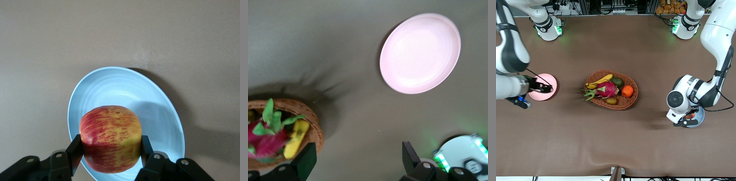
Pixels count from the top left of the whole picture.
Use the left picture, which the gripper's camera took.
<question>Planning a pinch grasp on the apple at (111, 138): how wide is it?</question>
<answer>Approximately 57 millimeters.</answer>
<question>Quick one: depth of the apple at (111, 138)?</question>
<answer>That's 128 millimeters.</answer>
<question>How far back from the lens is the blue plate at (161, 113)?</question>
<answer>Maybe 187 millimeters.</answer>
